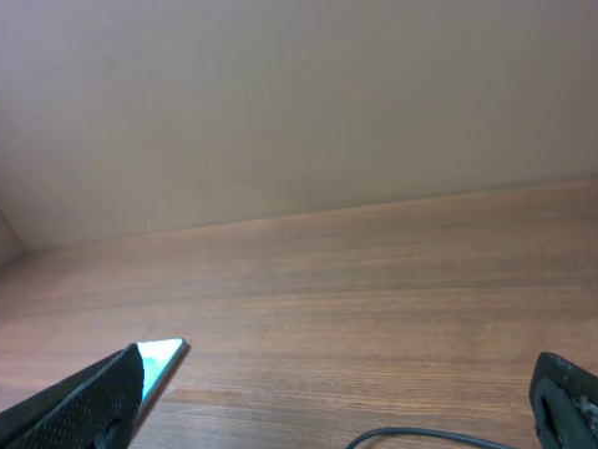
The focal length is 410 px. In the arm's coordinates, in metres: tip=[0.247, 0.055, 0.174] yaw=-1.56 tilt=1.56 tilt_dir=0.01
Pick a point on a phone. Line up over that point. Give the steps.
Phone: pixel (160, 351)
Spot straight below the gripper: below the image
Gap right in the image ≈ -0.243 m
Gap up in the image ≈ 0.257 m
Image right, in the arm's axes = (cos(yaw), sin(yaw)) = (cos(-1.56), sin(-1.56)) = (0.011, -1.000)
Image up, in the arm's axes = (-sin(yaw), cos(yaw)) = (1.000, 0.011)
Move = gap right * image right + gap up * image up = -0.243 * (0.011, -1.000) + 0.257 * (1.000, 0.011) = (0.254, 0.246) m
Goal = tip + move = (0.247, 0.055) + (0.254, 0.246) = (0.501, 0.301) m
Length of the move = sqrt(0.254^2 + 0.246^2) = 0.354 m
Lined up before the move (within 0.02 m)? 0.354 >= 0.02, so no
